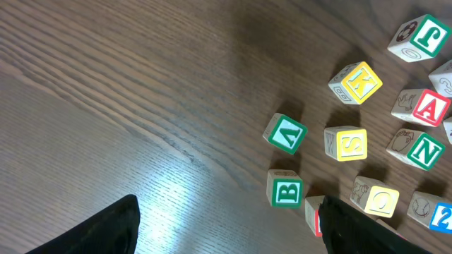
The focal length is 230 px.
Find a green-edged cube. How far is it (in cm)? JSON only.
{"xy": [284, 133], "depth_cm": 22.2}
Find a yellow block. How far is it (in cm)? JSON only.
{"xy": [361, 82], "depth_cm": 21.7}
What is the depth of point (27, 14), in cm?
23.8
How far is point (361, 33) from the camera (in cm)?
24.0
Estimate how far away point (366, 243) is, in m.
0.065
